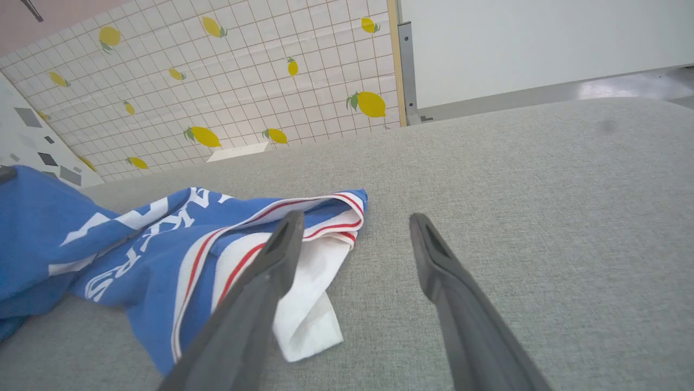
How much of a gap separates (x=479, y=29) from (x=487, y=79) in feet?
0.551

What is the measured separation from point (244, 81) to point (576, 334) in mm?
893

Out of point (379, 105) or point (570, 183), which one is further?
point (379, 105)

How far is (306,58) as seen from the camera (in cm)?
75.3

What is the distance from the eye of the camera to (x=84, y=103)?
0.869 metres

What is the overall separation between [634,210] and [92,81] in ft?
4.113

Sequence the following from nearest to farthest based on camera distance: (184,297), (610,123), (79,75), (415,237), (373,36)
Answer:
(415,237)
(184,297)
(610,123)
(373,36)
(79,75)

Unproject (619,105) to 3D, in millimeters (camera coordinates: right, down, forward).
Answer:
(315, -103, 298)

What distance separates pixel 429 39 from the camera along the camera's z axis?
85.6 centimetres

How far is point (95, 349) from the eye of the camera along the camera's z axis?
0.617ft

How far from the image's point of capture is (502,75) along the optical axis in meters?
0.917

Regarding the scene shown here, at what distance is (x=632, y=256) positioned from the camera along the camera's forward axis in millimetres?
158

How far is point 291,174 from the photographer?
0.317m

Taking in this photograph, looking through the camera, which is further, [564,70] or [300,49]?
[564,70]

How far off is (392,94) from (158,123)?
0.793 meters

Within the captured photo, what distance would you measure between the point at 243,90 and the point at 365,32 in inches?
15.79

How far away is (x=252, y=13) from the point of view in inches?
27.05

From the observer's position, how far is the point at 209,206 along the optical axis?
0.827 ft

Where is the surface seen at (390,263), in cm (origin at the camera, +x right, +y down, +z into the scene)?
(3.1, 4.9, 19.0)

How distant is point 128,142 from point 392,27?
990mm

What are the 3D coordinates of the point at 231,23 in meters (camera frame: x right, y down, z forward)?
(-0.310, -0.455, 0.704)

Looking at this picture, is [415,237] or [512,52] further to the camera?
[512,52]

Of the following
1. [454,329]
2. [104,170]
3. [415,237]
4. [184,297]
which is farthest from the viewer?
[104,170]
